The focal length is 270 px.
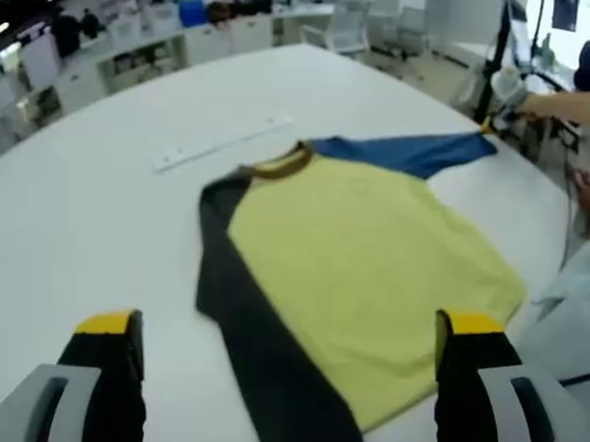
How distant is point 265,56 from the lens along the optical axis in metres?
0.885

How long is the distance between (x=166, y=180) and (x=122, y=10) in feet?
18.669

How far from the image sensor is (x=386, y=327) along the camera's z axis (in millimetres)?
265

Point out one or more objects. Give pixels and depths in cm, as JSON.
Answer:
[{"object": "white table", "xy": [60, 206], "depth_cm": 38.2}, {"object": "thin white strip", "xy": [218, 143], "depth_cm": 49.2}]

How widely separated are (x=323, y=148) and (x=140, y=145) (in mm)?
386

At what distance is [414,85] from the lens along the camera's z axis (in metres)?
2.521

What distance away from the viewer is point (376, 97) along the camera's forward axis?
633mm

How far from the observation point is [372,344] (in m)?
0.254

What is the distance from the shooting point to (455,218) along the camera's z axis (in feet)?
1.175

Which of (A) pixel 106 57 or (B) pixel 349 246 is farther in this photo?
(A) pixel 106 57

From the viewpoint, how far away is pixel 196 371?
9.30 inches

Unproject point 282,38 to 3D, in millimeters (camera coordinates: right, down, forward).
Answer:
(-151, -2333, 2915)

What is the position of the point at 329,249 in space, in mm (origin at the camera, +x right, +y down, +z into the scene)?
(43, 35, 334)

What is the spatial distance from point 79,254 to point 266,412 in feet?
1.139

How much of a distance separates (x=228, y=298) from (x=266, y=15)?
2.460 meters

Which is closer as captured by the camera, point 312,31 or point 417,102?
point 417,102

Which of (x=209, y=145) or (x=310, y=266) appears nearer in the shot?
(x=310, y=266)

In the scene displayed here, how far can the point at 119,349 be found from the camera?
70 mm
